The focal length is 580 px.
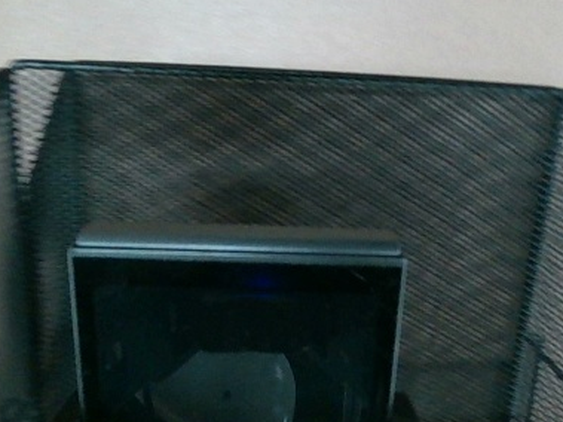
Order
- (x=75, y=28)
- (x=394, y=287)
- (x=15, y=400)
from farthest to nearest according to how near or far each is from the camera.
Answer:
(x=75, y=28), (x=15, y=400), (x=394, y=287)

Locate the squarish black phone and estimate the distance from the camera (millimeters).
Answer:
[238, 401], 133 millimeters

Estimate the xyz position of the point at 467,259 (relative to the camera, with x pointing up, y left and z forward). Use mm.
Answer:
(-25, -98, 304)

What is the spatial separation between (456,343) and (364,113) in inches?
5.41

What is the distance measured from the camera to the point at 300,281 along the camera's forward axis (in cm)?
12.6

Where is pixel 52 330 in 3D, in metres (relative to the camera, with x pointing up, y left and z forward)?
(-0.053, 0.102, 0.256)

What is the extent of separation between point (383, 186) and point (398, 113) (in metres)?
0.037

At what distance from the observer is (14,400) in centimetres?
21.4

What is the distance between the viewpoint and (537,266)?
0.304 meters

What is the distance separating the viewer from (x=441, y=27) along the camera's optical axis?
0.276 meters

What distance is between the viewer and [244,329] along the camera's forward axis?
129 millimetres

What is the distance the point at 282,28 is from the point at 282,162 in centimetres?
6.3

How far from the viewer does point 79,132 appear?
0.269m

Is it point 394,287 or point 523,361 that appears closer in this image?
point 394,287

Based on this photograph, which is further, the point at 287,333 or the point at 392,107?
the point at 392,107

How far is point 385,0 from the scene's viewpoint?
27.1cm

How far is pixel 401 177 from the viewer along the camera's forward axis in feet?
0.950

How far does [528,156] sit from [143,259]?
232 millimetres
